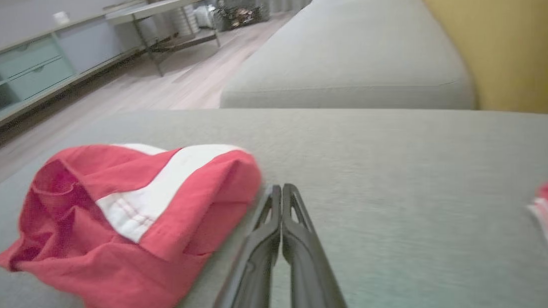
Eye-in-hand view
Q1. What is the distance between the spot at pixel x=250, y=24 and the spot at pixel x=335, y=106, measured point to point, in centimetres? Answer in JSON.
A1. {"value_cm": 296.0}

Q2. Please compare the spot at pixel x=454, y=246 and the spot at pixel x=205, y=140 and say which is nearer to the camera. Answer in JSON.
A2. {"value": "spot at pixel x=454, y=246"}

Q3. What's the 3D distance the spot at pixel x=205, y=140 to the spot at pixel x=63, y=7, in centimetres? Answer in JSON.
A3. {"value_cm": 270.9}

